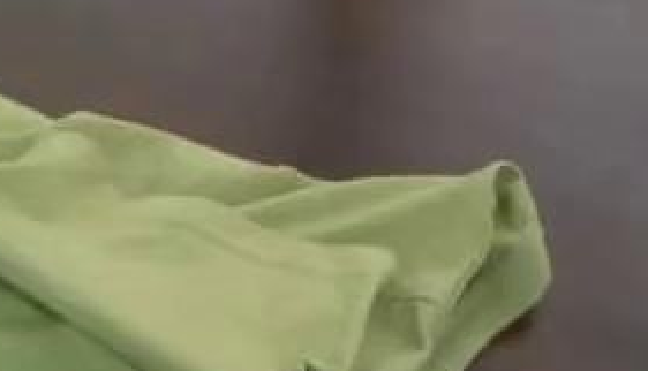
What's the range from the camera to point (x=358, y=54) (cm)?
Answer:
I'd estimate 41.3 centimetres.
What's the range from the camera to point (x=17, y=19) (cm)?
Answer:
I'd estimate 43.1 centimetres.
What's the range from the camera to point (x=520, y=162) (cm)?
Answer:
I'd estimate 35.6 centimetres.
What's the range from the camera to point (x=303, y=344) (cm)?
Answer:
I'd estimate 26.4 centimetres.
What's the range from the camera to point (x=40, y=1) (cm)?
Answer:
I'd estimate 44.6 centimetres.
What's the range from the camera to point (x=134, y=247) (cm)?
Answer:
I'd estimate 28.2 centimetres.
